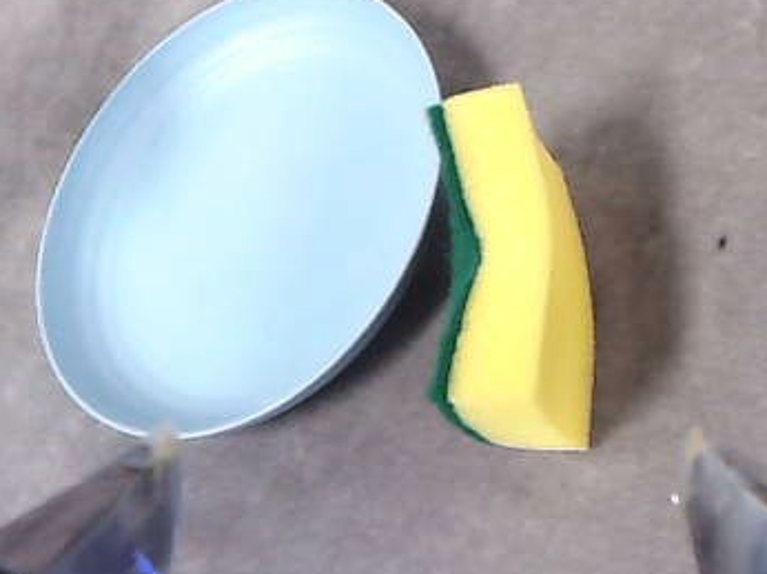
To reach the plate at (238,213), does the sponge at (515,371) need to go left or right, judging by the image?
Left.
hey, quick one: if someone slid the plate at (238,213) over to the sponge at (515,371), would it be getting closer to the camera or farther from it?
Closer.
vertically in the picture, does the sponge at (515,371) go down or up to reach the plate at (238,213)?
Up.
